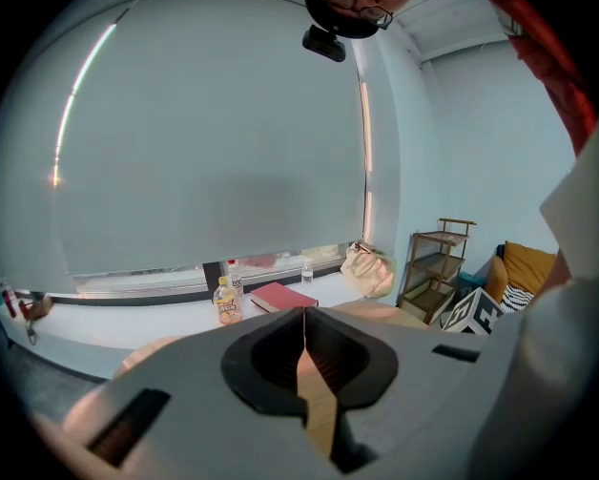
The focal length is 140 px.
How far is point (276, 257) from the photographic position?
96.6cm

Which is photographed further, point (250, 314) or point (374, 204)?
point (374, 204)

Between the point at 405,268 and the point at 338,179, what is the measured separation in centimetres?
81.5

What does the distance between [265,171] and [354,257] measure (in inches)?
28.02

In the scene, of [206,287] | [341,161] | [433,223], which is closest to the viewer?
[206,287]

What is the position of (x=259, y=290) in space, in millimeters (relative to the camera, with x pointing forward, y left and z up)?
(680, 195, -251)

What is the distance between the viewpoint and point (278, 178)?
59.9 centimetres

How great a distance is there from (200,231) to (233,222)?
0.442 feet

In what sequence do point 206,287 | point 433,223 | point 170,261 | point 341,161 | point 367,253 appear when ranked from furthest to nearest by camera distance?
point 433,223, point 367,253, point 341,161, point 206,287, point 170,261

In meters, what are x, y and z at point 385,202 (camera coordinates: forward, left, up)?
(0.771, -0.516, 0.222)

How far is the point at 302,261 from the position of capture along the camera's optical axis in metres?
1.040

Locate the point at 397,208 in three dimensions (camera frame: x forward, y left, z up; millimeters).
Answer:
(713, -553, 176)

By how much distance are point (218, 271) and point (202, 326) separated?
24.7 centimetres

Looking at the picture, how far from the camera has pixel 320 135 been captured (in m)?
0.634

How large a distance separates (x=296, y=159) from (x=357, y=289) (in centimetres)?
75.5

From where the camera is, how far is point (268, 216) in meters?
0.615

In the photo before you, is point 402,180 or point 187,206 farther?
point 402,180

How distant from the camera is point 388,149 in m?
0.681

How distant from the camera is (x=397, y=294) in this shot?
96.9 cm

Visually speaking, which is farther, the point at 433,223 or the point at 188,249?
the point at 433,223

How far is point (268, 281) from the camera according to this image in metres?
0.797

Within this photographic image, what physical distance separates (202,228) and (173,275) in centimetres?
44.8

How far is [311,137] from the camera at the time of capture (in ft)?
2.025
